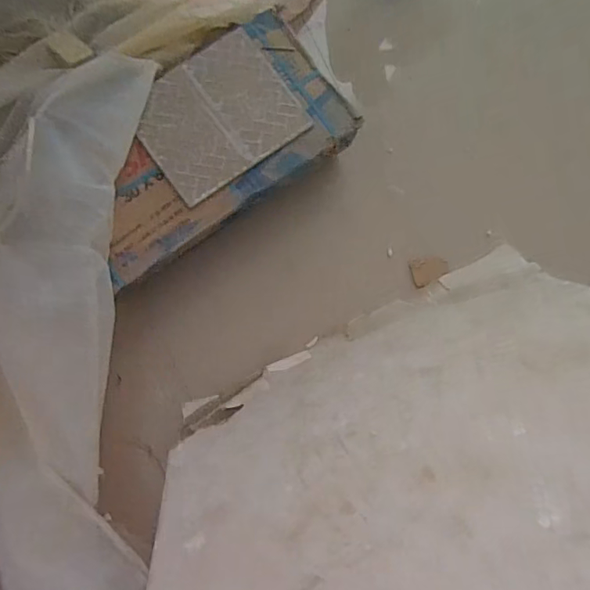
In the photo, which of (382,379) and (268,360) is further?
(268,360)

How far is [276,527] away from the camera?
61.8 cm

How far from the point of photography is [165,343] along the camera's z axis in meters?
1.125

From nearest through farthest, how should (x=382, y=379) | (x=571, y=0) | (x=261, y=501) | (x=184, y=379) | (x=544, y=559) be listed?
(x=544, y=559)
(x=261, y=501)
(x=382, y=379)
(x=184, y=379)
(x=571, y=0)

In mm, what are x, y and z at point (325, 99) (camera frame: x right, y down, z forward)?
(62, -401, 1021)

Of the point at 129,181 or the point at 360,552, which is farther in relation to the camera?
the point at 129,181

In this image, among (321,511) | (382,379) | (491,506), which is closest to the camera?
(491,506)

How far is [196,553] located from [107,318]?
470mm

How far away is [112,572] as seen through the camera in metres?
0.896

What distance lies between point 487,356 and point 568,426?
213 millimetres

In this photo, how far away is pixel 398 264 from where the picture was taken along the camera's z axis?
114.4 centimetres

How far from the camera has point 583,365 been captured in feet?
2.316

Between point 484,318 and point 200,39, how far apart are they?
82.5 cm

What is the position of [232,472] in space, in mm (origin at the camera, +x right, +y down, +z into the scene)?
(-96, 272, 764)

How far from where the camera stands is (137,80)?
39.96 inches

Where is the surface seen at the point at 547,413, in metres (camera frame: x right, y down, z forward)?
(0.320, 0.150, 0.629)

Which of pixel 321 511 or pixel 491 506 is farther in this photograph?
pixel 321 511

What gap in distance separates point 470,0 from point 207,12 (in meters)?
0.727

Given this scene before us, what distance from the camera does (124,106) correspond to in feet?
3.227

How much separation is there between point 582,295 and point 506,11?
88.2 cm

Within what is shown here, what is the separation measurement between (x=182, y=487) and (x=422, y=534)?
40.7 centimetres

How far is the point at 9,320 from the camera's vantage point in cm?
91.2

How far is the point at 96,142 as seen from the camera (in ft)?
3.055
